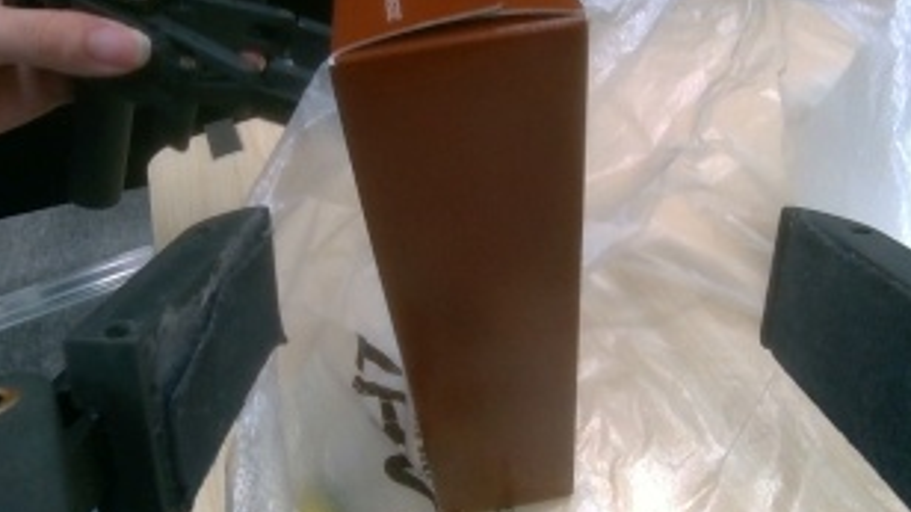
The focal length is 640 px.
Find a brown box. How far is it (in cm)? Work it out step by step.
Position in the image: (462, 211)
Edge pixels: (368, 223), (581, 223)
Size in pixels = 581 - 368 = 213 px
Physical size ≈ 4.8 cm
Distance from the camera = focal length × physical size / size in pixels = 640 × 4.8 / 213 = 14.4 cm
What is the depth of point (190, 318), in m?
0.07
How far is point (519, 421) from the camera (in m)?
0.19
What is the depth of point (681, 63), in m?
0.23
